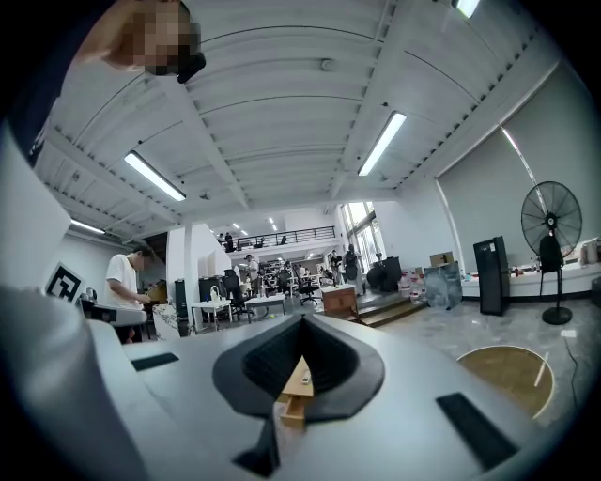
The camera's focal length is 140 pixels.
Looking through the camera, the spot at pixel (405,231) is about 3.37 m away.
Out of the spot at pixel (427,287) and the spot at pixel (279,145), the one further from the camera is the spot at pixel (427,287).
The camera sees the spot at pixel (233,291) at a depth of 2.86 m.
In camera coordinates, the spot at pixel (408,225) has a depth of 3.20 m.
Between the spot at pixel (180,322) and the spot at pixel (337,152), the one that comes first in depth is the spot at pixel (337,152).
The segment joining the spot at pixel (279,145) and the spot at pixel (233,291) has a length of 2.92 m.
